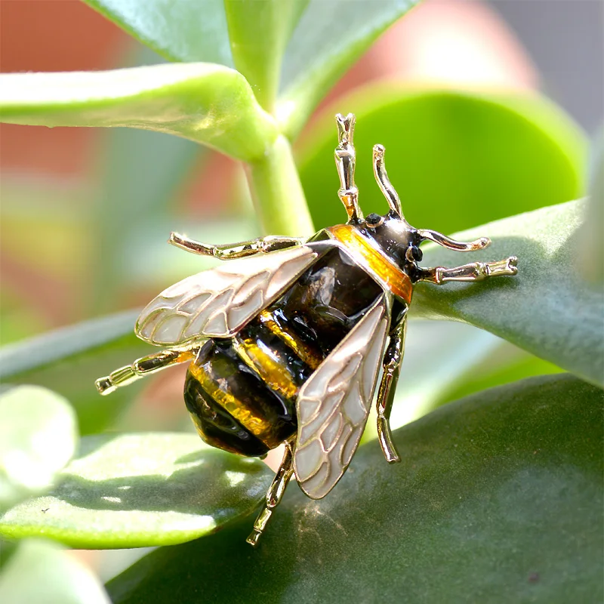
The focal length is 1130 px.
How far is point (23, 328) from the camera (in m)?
0.18
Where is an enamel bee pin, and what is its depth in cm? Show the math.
Position in the image: (298, 334)
Edge pixels: (198, 431), (410, 226)
Apparent span = √((410 - 198)² + (431 - 226)²) = 295 px
Actual span ≈ 2.4 cm
Distance from the camera = focal length · actual span / apparent span = 1130 · 2.4 / 295 = 9.2 cm
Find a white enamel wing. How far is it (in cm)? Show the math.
Position in the image: (339, 403)
Edge pixels: (304, 492), (384, 294)
Apparent span = √((384 - 304)² + (492 - 294)²) = 214 px
Actual span ≈ 1.7 cm
Distance from the camera = focal length · actual span / apparent span = 1130 · 1.7 / 214 = 9.0 cm
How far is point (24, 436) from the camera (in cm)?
8.4
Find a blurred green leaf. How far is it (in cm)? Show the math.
Position in the image: (448, 157)
Edge pixels: (300, 157), (583, 155)
Apparent span = √((583 - 300)² + (157 - 155)²) = 283 px
Actual span ≈ 3.3 cm
Distance from the camera = focal length · actual span / apparent span = 1130 · 3.3 / 283 = 13.2 cm
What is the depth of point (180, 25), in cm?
9.8
